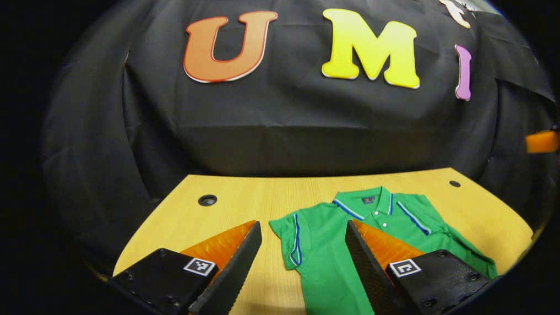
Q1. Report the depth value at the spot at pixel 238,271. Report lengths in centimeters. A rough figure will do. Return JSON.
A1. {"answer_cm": 9}

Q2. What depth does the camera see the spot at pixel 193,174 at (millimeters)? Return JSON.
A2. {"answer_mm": 582}

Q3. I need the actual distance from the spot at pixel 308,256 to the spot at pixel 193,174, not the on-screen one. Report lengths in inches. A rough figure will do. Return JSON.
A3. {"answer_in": 20}

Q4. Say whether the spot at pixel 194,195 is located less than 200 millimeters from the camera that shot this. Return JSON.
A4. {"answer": false}

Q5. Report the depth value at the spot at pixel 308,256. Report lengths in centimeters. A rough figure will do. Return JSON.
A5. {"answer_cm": 26}

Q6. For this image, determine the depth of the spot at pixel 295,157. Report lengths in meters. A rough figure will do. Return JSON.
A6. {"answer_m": 0.52}

